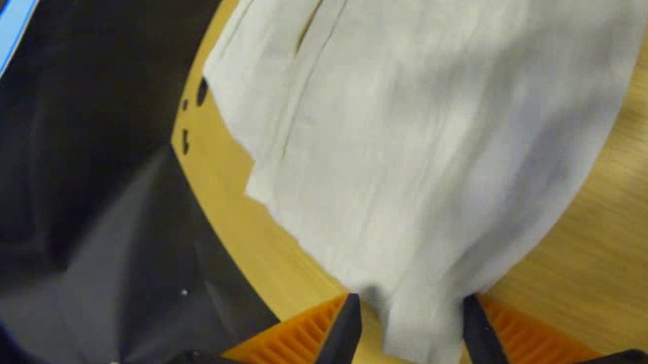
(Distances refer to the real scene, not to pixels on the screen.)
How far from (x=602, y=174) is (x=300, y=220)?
213mm

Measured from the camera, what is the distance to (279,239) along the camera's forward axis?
0.949 feet

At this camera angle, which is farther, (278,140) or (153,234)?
(153,234)

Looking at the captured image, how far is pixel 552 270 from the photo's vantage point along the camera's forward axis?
0.384ft

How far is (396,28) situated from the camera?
18.1 centimetres

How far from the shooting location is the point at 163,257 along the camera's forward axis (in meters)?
0.56

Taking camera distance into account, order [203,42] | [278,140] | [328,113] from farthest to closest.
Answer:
[203,42], [278,140], [328,113]

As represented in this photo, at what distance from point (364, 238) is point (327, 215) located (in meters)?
0.04

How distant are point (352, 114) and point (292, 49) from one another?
0.396 ft

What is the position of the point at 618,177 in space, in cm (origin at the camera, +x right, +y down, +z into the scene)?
(12.5, 0.0, 9.2)

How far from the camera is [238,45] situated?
36.1cm

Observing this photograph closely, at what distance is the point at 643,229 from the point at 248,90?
1.189ft

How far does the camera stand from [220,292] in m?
0.60

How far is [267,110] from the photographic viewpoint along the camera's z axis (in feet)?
0.98

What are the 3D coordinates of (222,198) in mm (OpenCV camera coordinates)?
(-131, 25, 390)

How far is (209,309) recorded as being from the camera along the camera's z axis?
1.877ft

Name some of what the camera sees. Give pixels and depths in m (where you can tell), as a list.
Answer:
- white trousers [424,63]: 0.163 m
- cuff [419,334]

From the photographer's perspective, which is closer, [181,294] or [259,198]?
[259,198]
